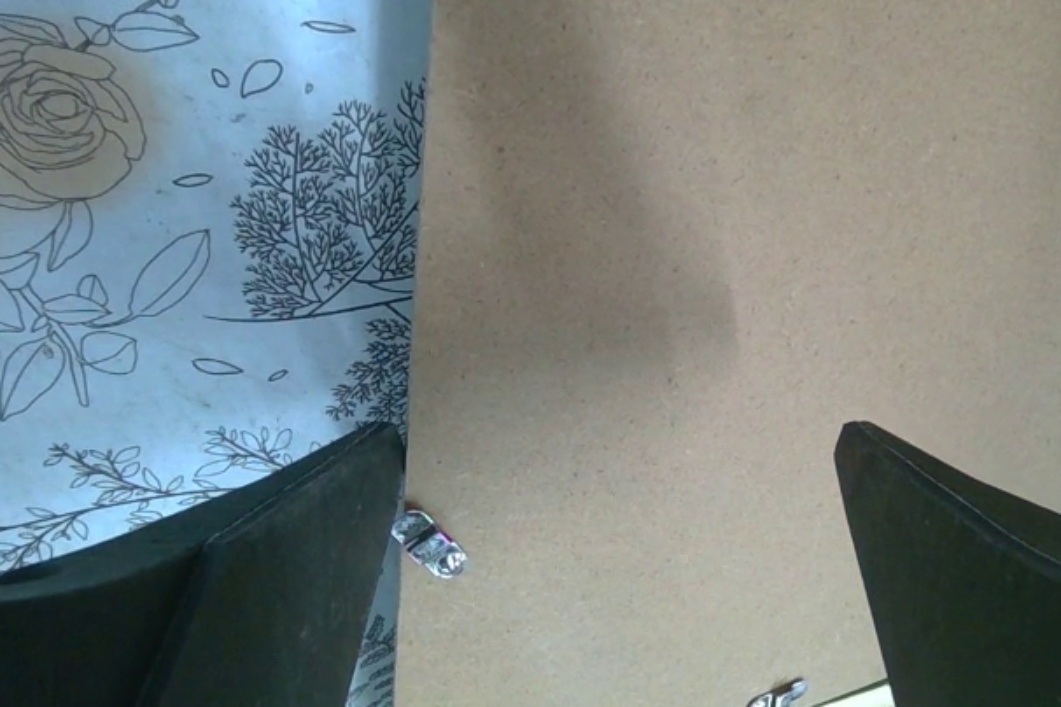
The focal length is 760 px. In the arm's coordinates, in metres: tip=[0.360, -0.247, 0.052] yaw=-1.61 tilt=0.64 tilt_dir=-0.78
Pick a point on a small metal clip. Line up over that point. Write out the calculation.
Small metal clip: at (781, 695)
Spot straight below the gripper: (589, 394)
Error right in the image ≈ 0.068 m
Error up in the image ≈ -0.132 m
Image right, in the arm's axes = (cos(yaw), sin(yaw)) = (cos(-1.61), sin(-1.61)) = (-0.039, -0.999)
Image up, in the arm's axes = (-sin(yaw), cos(yaw)) = (0.999, -0.039)
Move = error right * image right + error up * image up = 0.068 * (-0.039, -0.999) + (-0.132) * (0.999, -0.039) = (-0.135, -0.063) m
Goal = tip + move = (0.360, -0.247) + (-0.135, -0.063) = (0.225, -0.310) m
Length of the move = sqrt((-0.135)^2 + (-0.063)^2) = 0.149 m
Lined up before the move (within 0.02 m)? 0.149 >= 0.02, so no
